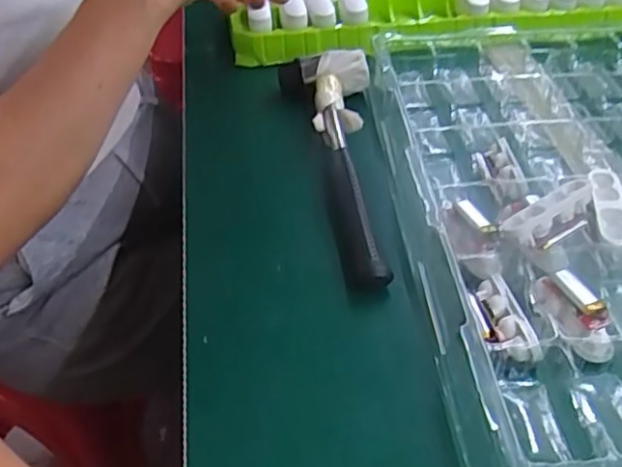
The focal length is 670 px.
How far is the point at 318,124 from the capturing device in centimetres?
53.8

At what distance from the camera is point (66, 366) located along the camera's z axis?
64.0 centimetres

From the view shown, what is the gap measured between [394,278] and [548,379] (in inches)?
4.38

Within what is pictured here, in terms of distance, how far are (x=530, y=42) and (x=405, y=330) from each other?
1.109ft

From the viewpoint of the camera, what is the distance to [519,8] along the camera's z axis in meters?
0.640

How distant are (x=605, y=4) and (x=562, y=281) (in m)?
0.378

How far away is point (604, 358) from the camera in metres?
0.371

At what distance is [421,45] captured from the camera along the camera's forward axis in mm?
616

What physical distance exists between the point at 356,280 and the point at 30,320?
0.335 meters

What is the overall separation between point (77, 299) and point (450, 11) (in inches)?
17.74

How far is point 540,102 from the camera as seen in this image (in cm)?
55.7

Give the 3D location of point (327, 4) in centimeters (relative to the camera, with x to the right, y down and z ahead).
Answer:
(1.6, -22.1, 64.1)

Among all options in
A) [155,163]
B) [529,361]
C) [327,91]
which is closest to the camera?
[529,361]

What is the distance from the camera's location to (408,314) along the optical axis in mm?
418

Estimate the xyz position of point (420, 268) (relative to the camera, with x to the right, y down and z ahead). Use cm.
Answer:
(7.1, 2.3, 43.2)

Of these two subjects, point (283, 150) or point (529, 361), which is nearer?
point (529, 361)

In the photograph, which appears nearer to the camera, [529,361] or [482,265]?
[529,361]

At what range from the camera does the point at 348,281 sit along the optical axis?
42.3cm

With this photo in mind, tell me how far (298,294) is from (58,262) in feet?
0.847

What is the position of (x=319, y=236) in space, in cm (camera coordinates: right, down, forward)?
(0.6, 0.2, 46.1)

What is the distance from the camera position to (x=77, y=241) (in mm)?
590

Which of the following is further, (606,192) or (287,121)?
(287,121)

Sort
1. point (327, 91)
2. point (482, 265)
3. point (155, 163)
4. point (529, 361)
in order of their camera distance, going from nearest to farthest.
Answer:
point (529, 361)
point (482, 265)
point (327, 91)
point (155, 163)
